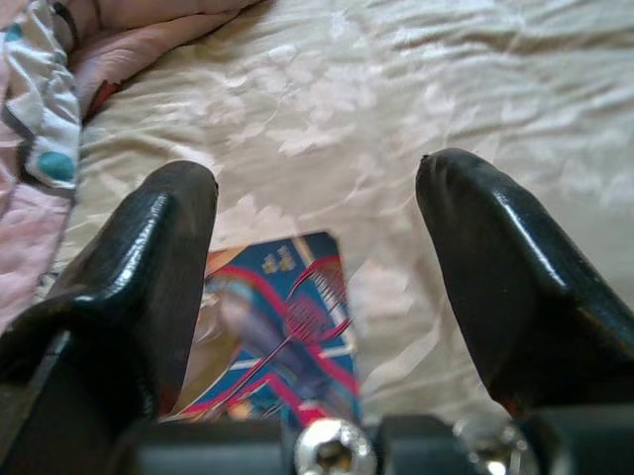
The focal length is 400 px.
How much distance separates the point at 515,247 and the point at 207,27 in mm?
459

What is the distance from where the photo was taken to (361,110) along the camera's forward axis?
1.113 ft

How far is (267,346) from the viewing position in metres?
0.229

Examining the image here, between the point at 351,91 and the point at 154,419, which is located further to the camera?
the point at 351,91

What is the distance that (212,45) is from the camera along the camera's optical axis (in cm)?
42.3

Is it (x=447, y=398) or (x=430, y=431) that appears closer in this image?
(x=430, y=431)

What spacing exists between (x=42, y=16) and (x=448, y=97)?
0.369 metres

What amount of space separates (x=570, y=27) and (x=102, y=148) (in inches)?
17.22

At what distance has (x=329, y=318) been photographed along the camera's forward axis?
230mm

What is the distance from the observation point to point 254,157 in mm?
329

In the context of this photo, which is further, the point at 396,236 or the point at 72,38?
the point at 72,38

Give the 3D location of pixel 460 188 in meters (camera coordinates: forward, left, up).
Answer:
(0.078, -0.029, 0.009)

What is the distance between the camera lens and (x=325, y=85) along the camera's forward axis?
36.4cm

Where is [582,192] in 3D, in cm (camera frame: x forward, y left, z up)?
(26.2, -18.2, 2.9)

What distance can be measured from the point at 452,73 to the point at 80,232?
338 mm

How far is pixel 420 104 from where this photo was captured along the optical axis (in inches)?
13.05

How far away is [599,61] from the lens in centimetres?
32.4

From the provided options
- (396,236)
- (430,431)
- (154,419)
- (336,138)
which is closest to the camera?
(430,431)

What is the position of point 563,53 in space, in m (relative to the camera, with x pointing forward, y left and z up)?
(0.336, -0.216, 0.156)

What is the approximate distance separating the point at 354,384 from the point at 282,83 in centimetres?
28.1

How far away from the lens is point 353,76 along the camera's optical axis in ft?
1.197

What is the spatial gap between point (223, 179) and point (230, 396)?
17.1 centimetres

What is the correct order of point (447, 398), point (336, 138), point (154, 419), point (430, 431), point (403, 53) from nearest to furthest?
point (430, 431)
point (154, 419)
point (447, 398)
point (336, 138)
point (403, 53)
